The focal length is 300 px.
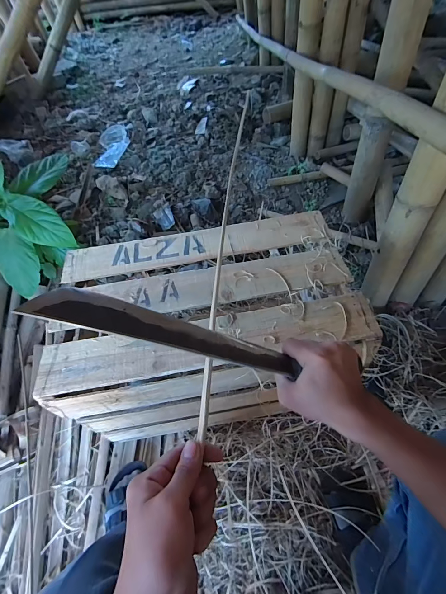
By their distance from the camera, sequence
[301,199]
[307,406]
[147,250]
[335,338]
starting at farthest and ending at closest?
[301,199], [147,250], [335,338], [307,406]

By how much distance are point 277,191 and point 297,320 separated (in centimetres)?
99.7

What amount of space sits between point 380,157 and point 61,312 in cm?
114.7

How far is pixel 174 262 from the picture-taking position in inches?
25.70

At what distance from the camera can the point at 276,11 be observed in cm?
177.8

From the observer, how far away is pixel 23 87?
2.05 m

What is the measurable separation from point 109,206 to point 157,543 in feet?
4.59

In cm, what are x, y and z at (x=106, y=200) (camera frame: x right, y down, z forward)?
(-54.5, -45.2, 139.7)

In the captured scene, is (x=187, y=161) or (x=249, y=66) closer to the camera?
(x=187, y=161)

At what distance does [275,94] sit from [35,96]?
5.287ft

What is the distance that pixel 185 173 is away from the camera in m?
1.47

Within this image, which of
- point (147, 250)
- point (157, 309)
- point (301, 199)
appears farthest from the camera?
point (301, 199)

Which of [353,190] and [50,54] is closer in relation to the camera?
[353,190]

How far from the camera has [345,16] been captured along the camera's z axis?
1.08 metres

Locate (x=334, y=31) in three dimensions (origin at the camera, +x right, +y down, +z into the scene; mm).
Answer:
(412, -979, 1104)

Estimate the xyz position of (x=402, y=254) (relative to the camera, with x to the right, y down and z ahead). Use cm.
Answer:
(44.8, -10.6, 74.9)

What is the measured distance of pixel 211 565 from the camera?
0.61 m

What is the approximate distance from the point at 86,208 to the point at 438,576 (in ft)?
5.04

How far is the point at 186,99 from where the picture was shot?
1.99 meters

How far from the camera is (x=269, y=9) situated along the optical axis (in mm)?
1807

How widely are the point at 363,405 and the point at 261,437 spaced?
1.588 ft

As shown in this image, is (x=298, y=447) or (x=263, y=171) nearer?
(x=298, y=447)

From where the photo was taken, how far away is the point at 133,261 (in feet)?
2.15
